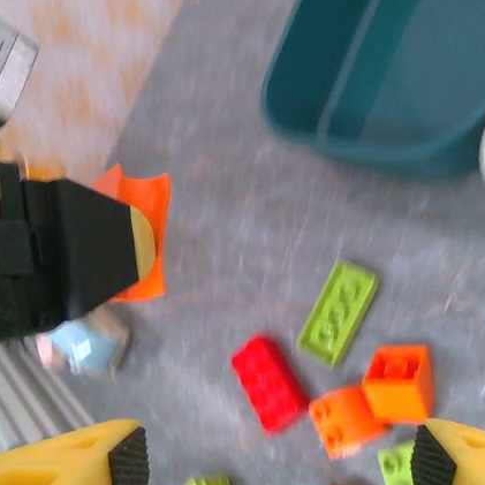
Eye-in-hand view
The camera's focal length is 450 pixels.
Which direction, right or left, is a sideways-moving arm going if it passes over the green square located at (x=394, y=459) before the red oblong lego located at (x=274, y=392)?
=> Left.
Which direction should the red oblong lego located at (x=274, y=392) be nudged, right or left, to bring it sideways toward the green square in the picture?
=> Right.
Suppose the arm on whichever side of the frame is closer handles the teal bin located at (x=381, y=83). Is that the right-side arm?
=> Yes.
